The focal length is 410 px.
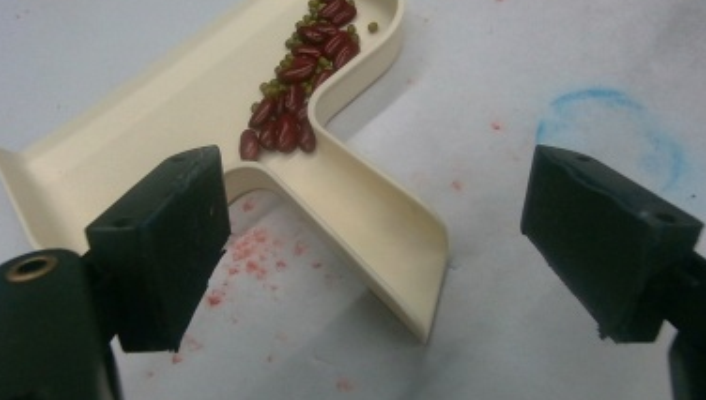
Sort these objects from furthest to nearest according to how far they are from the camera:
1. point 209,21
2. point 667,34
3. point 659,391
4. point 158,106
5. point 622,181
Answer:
1. point 209,21
2. point 158,106
3. point 667,34
4. point 659,391
5. point 622,181

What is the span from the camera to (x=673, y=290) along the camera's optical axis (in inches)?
2.74

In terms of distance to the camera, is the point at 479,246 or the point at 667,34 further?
the point at 667,34

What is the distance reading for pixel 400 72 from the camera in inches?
6.75

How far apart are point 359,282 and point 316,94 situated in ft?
0.225

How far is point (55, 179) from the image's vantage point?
0.179 m

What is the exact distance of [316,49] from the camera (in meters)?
0.180

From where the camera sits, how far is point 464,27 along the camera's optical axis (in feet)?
0.581

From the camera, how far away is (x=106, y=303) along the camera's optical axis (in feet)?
0.223

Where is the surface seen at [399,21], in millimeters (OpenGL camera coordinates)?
(18, 70, -159)

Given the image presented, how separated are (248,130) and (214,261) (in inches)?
3.25

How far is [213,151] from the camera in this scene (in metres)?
0.096

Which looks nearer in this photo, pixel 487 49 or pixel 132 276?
pixel 132 276

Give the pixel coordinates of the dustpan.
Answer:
(190,113)

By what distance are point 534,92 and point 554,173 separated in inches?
3.06

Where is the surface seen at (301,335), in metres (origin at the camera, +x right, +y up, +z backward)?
(-0.016, -0.042, -0.127)

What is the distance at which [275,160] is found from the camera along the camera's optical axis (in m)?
0.161

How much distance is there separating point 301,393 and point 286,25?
0.539ft
